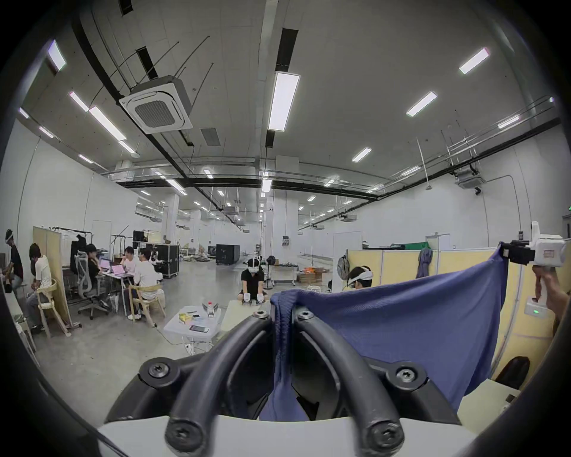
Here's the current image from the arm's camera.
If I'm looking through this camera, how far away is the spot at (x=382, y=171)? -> about 7.39 m
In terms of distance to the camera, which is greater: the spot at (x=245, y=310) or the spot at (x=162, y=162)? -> the spot at (x=162, y=162)
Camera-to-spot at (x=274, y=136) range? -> about 5.49 m
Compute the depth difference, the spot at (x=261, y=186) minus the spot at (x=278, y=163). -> about -1.31 m
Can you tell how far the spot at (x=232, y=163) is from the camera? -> about 5.70 m
